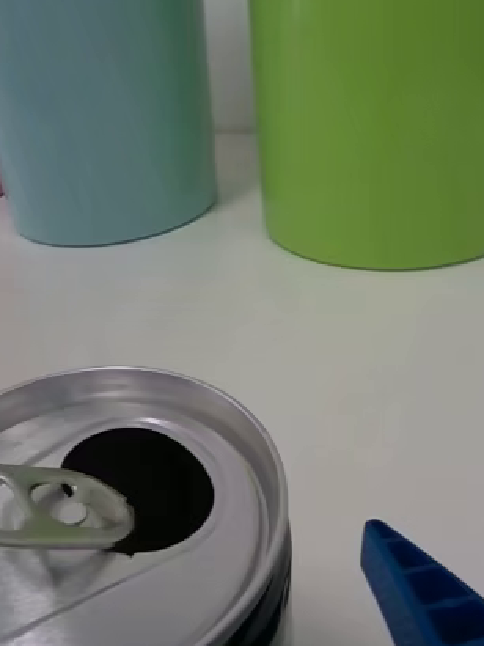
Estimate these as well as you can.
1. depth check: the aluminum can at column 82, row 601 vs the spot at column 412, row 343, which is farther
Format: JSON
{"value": "spot at column 412, row 343"}
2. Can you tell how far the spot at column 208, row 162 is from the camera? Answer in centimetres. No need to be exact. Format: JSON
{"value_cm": 42}
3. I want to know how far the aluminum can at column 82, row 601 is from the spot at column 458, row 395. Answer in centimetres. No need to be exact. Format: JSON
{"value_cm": 21}
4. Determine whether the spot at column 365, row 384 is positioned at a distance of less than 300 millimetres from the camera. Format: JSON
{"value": true}
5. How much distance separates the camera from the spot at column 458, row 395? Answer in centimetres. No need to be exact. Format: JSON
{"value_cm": 24}
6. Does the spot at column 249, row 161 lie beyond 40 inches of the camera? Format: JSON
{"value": false}
